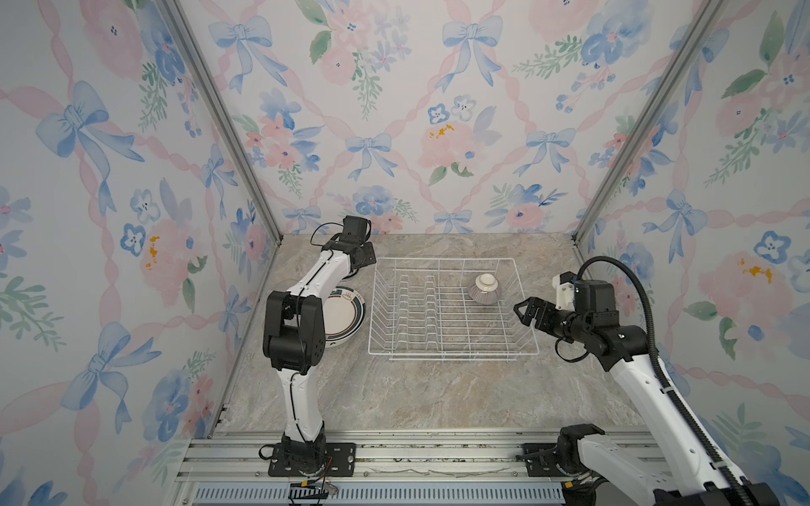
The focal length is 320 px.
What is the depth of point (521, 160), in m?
1.013
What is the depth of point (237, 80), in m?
0.828
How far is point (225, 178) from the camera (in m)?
0.931
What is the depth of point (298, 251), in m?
1.186
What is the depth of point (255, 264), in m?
1.123
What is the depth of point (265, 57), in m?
0.792
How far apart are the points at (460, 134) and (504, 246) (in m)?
0.456
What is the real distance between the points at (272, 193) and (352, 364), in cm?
65.8
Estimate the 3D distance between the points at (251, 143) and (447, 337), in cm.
84.0
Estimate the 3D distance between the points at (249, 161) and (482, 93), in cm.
73.7
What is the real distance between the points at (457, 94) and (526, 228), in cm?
59.0
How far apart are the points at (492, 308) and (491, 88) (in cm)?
64.1
